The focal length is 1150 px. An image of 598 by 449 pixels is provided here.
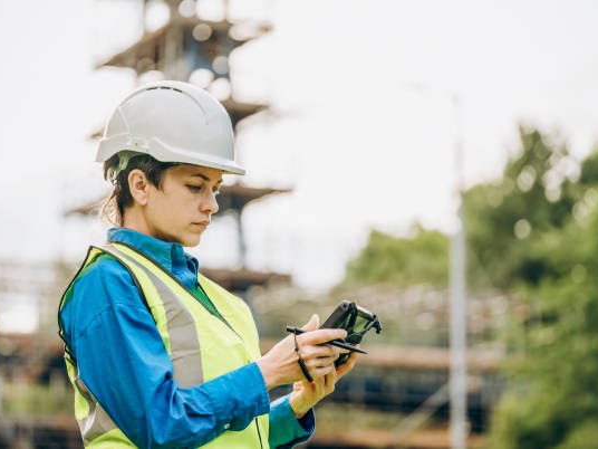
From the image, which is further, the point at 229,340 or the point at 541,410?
the point at 541,410

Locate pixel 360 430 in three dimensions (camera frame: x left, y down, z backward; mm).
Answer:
(-2256, 7500, -41904)

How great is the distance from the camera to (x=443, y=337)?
46.4m

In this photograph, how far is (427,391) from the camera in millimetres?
44027

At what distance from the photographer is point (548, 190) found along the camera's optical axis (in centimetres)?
6524

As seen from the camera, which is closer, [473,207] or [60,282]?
[60,282]

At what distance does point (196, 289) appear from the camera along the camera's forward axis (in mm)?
3342

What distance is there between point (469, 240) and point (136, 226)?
65.3m

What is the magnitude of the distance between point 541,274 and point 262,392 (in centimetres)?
6251

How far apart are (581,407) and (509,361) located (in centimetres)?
236

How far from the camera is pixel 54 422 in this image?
37476 millimetres

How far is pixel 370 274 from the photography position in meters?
78.1

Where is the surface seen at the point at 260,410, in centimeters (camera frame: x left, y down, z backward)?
(10, 49, -301)

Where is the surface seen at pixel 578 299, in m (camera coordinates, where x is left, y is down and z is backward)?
(-7.41, 2.00, -30.48)

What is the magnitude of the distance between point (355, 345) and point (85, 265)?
0.77m

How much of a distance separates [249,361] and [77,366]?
473 mm

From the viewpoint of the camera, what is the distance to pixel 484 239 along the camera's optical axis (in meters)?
66.8

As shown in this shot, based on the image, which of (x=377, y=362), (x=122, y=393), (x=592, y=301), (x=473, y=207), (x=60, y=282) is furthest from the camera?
(x=473, y=207)

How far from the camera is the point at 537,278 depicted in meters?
64.5

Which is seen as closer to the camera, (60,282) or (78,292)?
(78,292)

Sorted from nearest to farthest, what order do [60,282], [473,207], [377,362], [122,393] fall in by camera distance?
[122,393] → [60,282] → [377,362] → [473,207]

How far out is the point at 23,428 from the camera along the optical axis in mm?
36758

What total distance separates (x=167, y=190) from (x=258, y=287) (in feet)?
111
